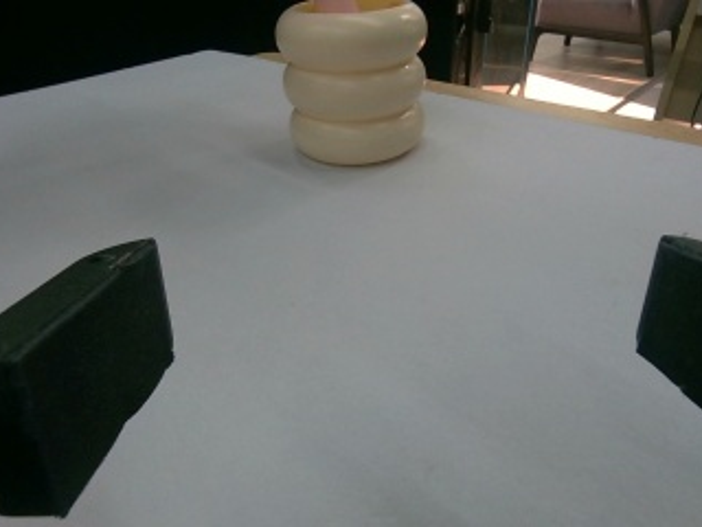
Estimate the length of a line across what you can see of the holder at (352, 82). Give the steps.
True size ≈ 9.7 cm
Opposite edges: (284, 83), (424, 83)
Apparent size = 424 - 284 = 140 px
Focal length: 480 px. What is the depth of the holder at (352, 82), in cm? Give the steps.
Distance from the camera = focal length · true size / apparent size = 480 · 9.7 / 140 = 33.3 cm
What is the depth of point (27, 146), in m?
0.41
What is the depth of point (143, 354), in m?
0.08
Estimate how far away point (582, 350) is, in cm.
19.2
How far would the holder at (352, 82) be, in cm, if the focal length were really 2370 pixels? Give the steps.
Distance from the camera = focal length · true size / apparent size = 2370 · 9.7 / 140 = 164.2 cm
